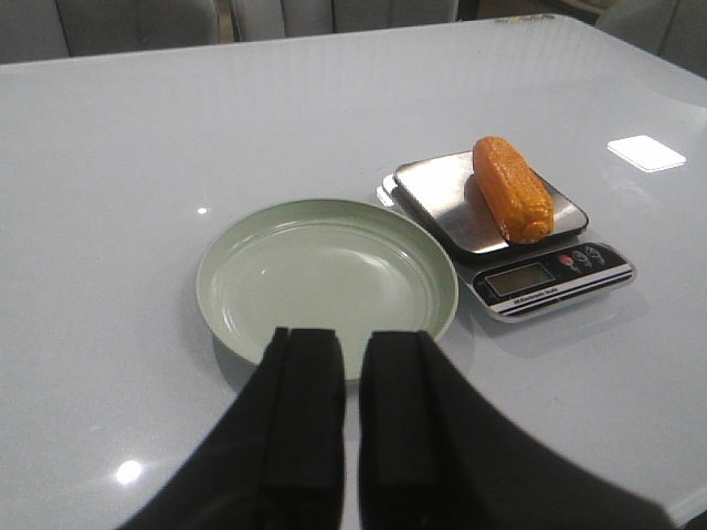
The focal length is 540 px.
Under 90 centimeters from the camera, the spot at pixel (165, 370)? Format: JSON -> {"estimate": true}
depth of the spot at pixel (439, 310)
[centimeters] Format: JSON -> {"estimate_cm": 40.5}
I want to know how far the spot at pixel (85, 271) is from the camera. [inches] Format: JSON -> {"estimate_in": 17.4}
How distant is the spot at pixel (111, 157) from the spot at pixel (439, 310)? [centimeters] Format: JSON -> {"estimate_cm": 39.4}
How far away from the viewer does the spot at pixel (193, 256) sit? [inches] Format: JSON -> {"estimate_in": 18.2}
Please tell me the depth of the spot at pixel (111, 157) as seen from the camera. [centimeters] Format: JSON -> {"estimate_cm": 58.1}
